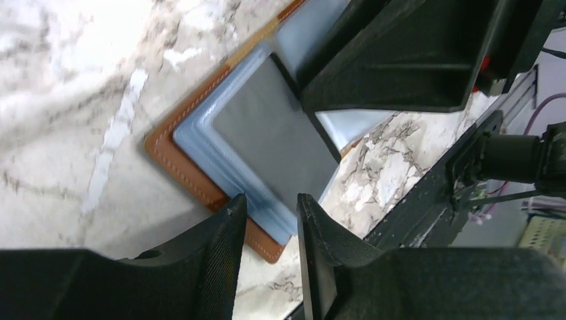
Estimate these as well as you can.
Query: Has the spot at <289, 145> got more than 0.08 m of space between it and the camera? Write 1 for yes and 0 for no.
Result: 1
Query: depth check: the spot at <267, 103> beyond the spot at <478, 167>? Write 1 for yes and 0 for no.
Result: 0
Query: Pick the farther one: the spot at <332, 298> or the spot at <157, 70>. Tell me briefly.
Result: The spot at <157, 70>, by depth.
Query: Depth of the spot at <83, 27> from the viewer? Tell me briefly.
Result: That's 0.108 m.
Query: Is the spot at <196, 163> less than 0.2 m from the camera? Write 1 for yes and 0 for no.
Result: 1
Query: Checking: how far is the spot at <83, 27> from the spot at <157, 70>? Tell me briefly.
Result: It comes to 0.029 m.
